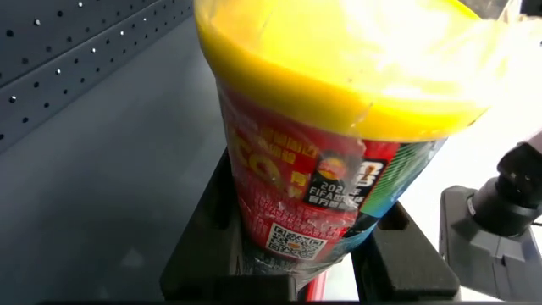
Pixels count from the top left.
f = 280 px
What is the distance between the camera and pixel (150, 188), in cm? Just the number.
=> 24.7
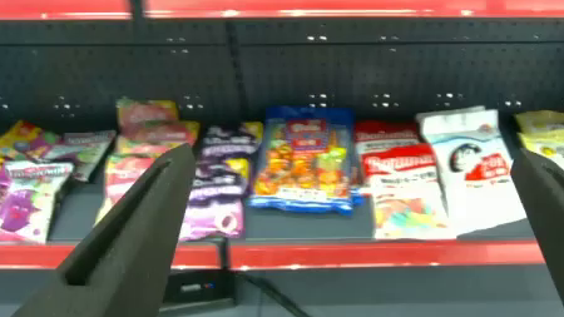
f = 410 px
What is the distance between the camera and pixel (250, 50), in cm? Just the number.
=> 71.1
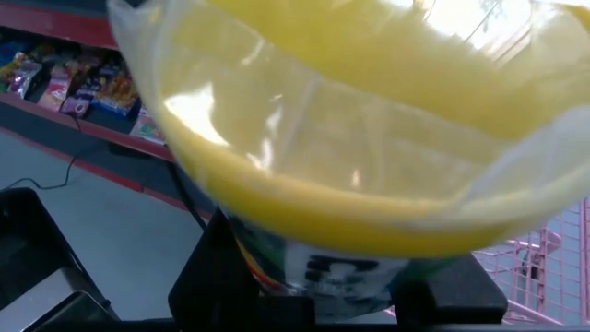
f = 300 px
What is the distance between the camera and pixel (105, 198), in cm? Just the number.
=> 138.3
